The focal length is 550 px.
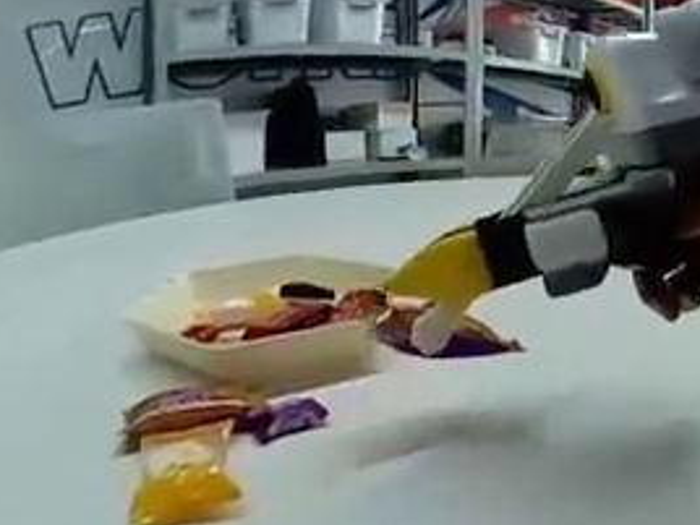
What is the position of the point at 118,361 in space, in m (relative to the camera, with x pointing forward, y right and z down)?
(0.398, -0.181, 0.069)

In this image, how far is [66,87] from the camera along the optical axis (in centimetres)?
231.2

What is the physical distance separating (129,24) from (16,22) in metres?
0.578

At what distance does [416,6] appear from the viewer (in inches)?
120.38

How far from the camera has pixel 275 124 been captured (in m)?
2.622

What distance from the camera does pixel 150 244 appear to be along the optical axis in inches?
32.78

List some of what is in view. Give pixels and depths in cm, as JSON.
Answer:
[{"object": "candy bar", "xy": [453, 335], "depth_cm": 26.0}, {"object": "yellow packet", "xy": [189, 492], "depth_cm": 22.1}, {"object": "shallow cream-coloured tray", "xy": [189, 359], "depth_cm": 34.9}]

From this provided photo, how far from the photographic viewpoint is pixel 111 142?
1160 millimetres

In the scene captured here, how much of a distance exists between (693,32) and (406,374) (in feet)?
0.857

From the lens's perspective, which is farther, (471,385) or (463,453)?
(471,385)

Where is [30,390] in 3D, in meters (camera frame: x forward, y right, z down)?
(0.357, -0.243, 0.081)

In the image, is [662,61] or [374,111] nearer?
[662,61]

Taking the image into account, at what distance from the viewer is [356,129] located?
2811 millimetres

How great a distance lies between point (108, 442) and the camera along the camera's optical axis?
28.6 centimetres

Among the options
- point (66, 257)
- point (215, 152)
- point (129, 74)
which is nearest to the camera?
point (66, 257)

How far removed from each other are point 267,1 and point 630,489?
7.649 ft

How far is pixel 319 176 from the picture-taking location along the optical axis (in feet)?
8.291

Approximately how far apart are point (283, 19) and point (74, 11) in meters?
1.072
